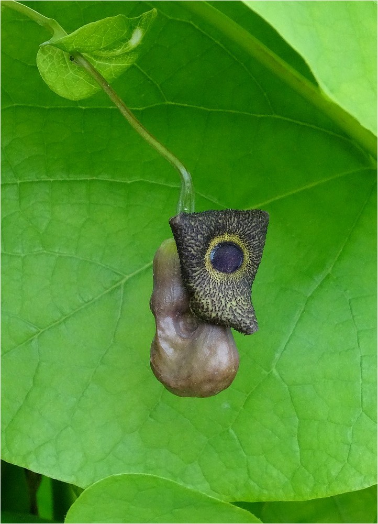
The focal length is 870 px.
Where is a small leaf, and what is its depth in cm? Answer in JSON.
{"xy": [96, 50], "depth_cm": 17.2}
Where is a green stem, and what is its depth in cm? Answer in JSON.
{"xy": [143, 133], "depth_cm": 17.1}
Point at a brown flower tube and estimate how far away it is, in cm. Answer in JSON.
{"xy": [186, 336], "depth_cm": 17.1}
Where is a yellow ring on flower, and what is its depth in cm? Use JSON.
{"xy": [221, 273], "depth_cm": 17.1}
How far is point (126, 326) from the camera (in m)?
0.209
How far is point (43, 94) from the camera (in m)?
0.203
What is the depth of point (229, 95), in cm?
20.3
